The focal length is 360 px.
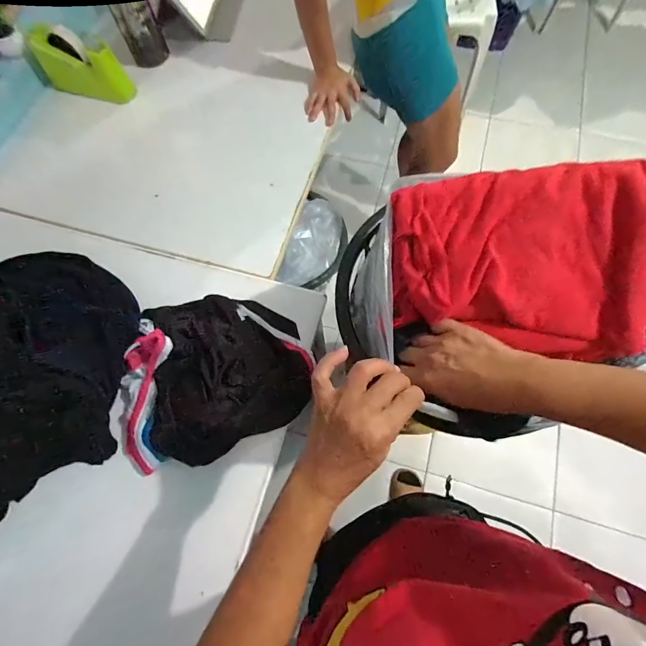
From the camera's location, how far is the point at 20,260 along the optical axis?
0.620 m

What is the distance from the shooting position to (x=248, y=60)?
981 mm

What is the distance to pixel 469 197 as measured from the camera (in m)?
0.339

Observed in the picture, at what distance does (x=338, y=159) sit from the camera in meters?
1.625

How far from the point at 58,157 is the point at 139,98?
0.228m

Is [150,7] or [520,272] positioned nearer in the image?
[520,272]

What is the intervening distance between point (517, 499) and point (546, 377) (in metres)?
1.117

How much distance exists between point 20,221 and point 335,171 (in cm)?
124.3

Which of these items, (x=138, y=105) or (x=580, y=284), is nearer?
(x=580, y=284)

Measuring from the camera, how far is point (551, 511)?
113.0 centimetres

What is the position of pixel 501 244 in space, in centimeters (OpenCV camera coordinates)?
(16.8, -7.4, 33.6)

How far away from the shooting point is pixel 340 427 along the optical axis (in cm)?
28.8

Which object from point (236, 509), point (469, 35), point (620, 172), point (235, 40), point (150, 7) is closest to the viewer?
point (620, 172)

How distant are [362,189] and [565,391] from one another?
1607 mm

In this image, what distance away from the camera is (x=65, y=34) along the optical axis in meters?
0.776

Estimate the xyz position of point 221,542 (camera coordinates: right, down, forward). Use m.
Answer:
(-0.153, 0.331, 0.540)

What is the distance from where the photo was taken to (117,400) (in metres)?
0.582

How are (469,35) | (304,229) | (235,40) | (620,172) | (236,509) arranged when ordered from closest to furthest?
(620,172), (236,509), (235,40), (304,229), (469,35)

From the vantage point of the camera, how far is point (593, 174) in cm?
31.5

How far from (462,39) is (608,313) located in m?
1.607

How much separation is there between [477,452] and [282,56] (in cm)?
130.6

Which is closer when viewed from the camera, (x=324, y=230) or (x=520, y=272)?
(x=520, y=272)

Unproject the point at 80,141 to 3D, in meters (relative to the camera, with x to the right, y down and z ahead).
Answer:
(-0.551, -0.413, 0.814)
